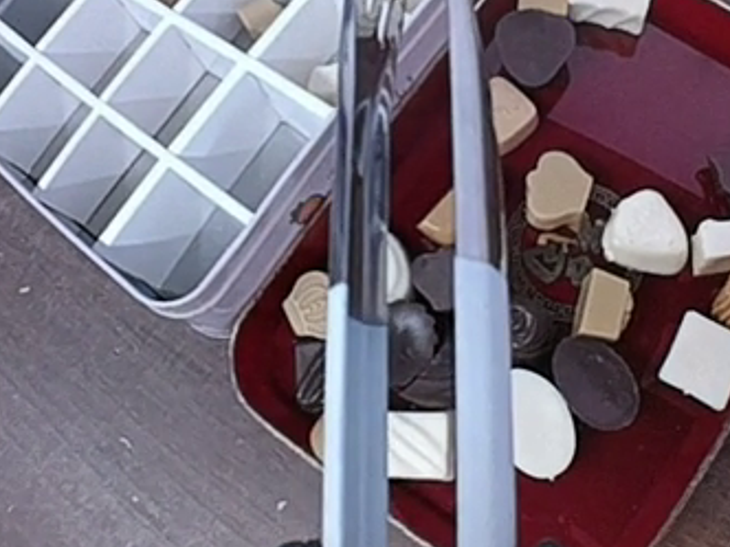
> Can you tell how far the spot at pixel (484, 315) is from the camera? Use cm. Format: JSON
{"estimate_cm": 9.3}
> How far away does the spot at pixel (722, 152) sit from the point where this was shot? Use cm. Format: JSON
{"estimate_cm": 26.2}
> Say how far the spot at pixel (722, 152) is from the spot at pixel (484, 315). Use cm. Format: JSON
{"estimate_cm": 21.4}
